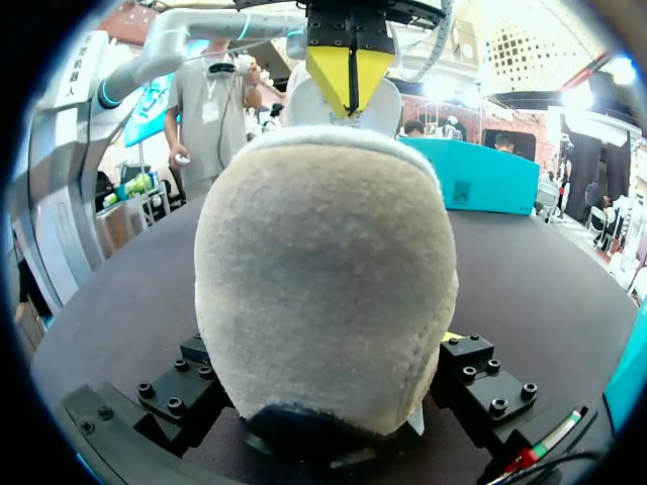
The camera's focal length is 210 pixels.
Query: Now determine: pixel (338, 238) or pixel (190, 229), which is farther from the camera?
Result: pixel (190, 229)
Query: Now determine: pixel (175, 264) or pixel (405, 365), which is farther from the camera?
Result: pixel (175, 264)
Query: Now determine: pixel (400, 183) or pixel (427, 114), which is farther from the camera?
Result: pixel (427, 114)
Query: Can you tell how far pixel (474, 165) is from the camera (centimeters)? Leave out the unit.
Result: 33.2
